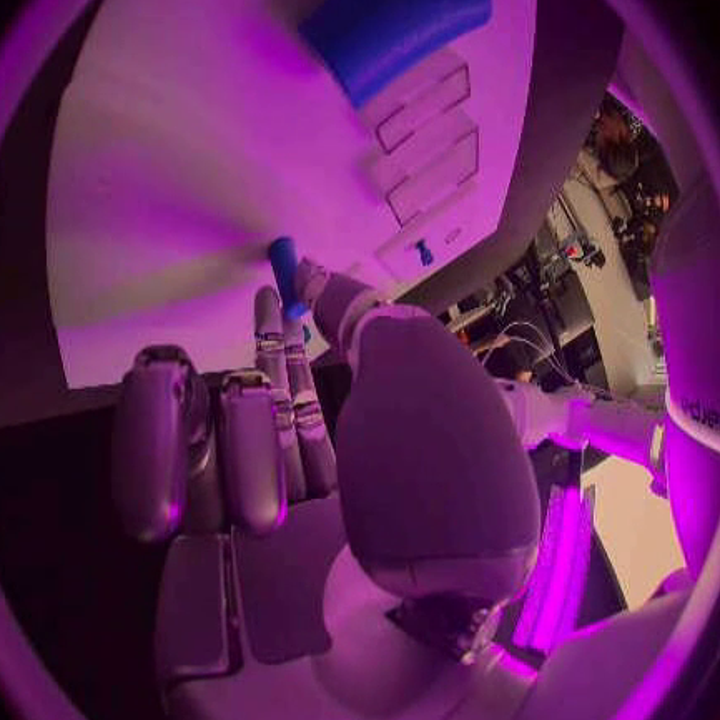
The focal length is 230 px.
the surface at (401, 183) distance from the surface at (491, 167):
4.7 in.
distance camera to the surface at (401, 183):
4.6 in.
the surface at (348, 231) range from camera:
6.4 in.
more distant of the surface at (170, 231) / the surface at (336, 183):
The surface at (336, 183).
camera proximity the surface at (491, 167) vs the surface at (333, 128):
The surface at (333, 128).
